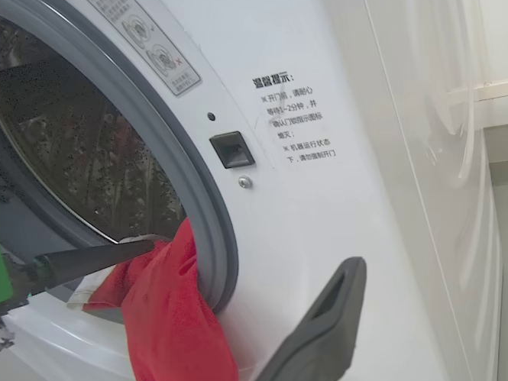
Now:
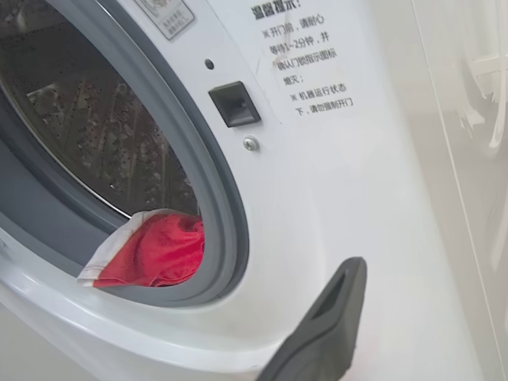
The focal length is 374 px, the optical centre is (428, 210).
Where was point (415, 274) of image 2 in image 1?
[388, 295]
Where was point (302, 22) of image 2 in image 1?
[294, 92]
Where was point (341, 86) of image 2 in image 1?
[326, 141]
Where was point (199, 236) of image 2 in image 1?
[190, 260]
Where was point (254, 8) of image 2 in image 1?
[255, 80]
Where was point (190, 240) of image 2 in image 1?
[179, 265]
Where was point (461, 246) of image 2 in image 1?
[429, 269]
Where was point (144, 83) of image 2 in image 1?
[151, 129]
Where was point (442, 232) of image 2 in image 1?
[411, 258]
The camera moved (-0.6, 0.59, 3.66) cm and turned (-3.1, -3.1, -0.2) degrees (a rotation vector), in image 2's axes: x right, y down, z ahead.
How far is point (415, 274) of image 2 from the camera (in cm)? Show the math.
Same point in image 1: (388, 295)
Lens distortion: small
Without the rotation = (388, 295) rotated by (3.1, 3.1, 0.2) degrees = (408, 274)
Shift in x = 408 - 415 = -7 px, too small to triangulate
Estimated depth ≈ 21.5 cm
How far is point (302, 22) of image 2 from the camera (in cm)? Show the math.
Same point in image 1: (294, 92)
Lens distortion: small
Without the rotation = (294, 92) rotated by (3.1, 3.1, 0.2) degrees = (315, 71)
Shift in y = 71 - 22 = 49 px
Pixels from centre = 71 - 210 = -139 px
Depth = (focal length * move down - pixels from centre * move ahead) / shift = (374 * 0.59 - (-139) * 3.66) / 49 = (220.66 - (-508.74)) / 49 = 729.4 / 49 = 14.9 cm
